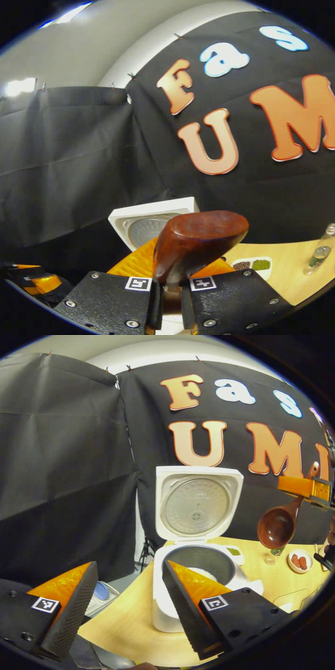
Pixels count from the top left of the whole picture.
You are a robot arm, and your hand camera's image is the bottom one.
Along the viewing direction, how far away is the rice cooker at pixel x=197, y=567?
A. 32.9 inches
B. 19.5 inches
B
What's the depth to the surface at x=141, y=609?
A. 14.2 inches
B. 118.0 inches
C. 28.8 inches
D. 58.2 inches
A
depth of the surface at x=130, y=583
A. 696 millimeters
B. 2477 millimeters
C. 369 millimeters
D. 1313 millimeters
D
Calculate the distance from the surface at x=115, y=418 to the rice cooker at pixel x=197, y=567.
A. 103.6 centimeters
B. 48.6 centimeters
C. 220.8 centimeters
A
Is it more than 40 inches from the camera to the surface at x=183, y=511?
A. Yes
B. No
B
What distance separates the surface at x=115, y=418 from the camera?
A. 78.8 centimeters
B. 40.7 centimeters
A
